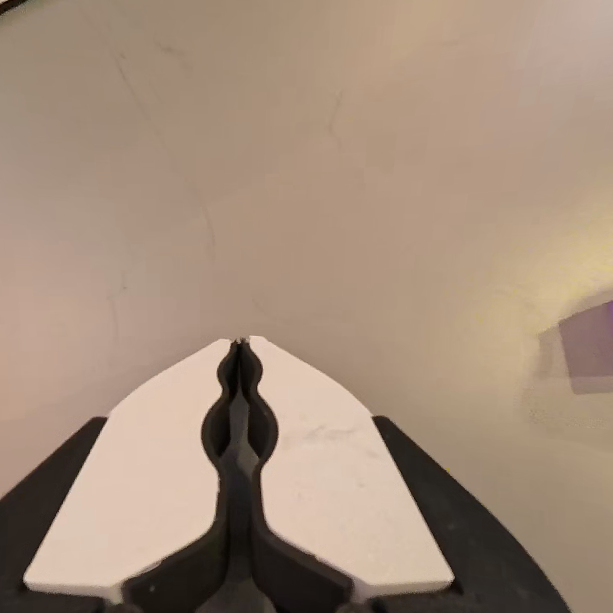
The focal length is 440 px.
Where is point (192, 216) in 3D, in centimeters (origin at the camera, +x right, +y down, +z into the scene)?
(-4.2, -3.0, 16.0)

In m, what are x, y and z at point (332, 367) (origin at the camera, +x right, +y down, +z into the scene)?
(0.007, 0.022, 0.149)

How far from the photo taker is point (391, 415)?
0.478 feet

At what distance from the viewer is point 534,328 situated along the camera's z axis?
16.3cm

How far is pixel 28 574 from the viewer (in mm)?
53

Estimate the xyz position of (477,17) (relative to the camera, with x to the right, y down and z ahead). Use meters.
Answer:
(0.063, -0.108, 0.205)

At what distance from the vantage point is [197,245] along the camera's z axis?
0.157 metres

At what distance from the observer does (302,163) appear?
0.173m

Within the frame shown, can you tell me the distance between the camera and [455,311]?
16.1cm

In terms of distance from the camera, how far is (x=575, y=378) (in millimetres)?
159

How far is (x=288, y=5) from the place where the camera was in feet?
0.644

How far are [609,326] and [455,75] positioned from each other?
0.108 m

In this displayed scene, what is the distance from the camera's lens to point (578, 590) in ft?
0.443
